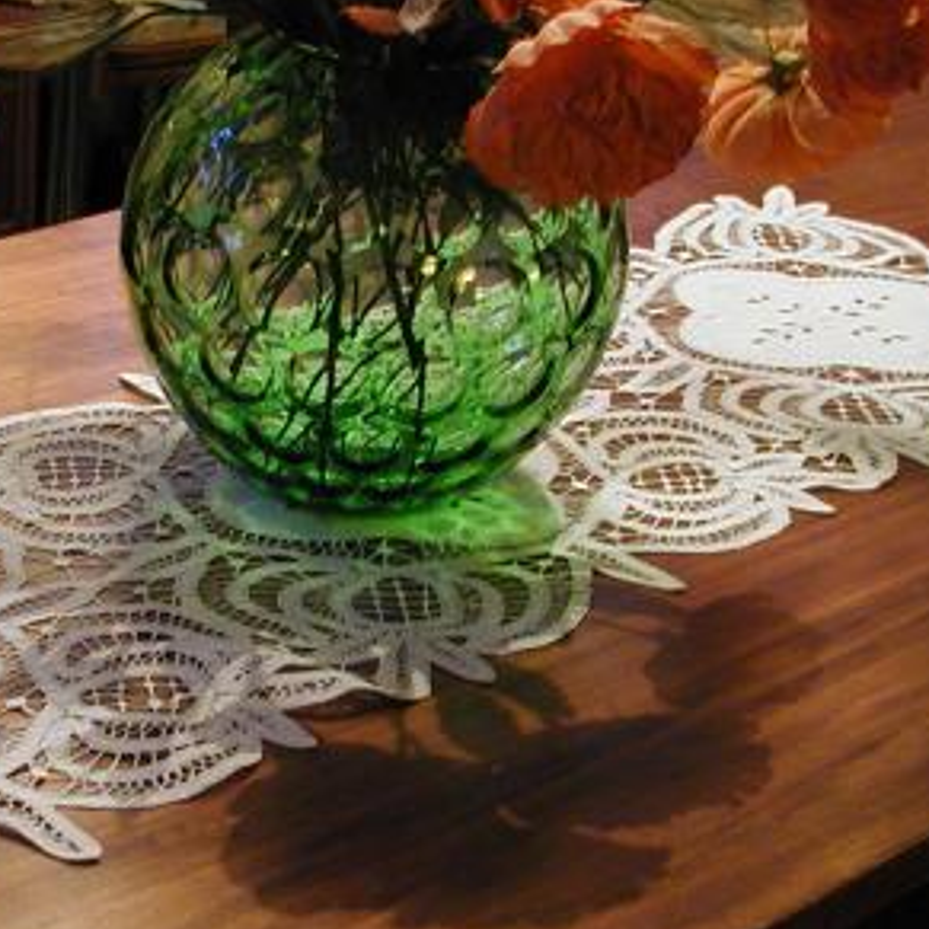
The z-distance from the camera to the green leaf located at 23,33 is 1.75 metres.
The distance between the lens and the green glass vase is 1.75 metres.
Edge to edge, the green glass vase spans 0.20 metres.
